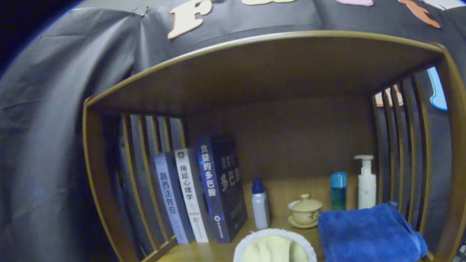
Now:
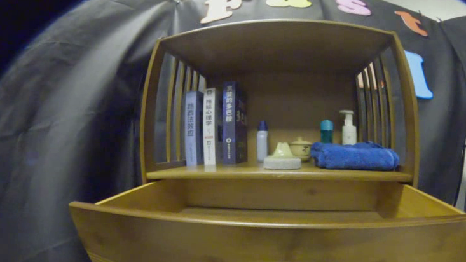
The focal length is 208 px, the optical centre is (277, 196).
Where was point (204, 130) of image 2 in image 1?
[186, 205]
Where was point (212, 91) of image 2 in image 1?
[184, 153]
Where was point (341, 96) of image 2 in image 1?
[356, 126]
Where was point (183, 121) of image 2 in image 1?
[160, 195]
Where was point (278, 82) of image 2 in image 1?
[272, 116]
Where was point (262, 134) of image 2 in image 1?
[259, 198]
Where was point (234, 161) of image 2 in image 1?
[229, 239]
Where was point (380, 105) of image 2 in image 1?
[412, 157]
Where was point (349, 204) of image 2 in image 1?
out of view
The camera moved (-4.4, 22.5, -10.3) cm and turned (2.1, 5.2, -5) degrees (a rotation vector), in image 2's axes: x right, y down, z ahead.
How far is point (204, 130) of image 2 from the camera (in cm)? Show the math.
In image 1: (186, 205)
Lens distortion: too large to triangulate
Depth by eye ≈ 52.1 cm
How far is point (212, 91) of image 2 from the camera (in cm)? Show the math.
In image 1: (184, 153)
Lens distortion: too large to triangulate
Depth by eye ≈ 49.3 cm
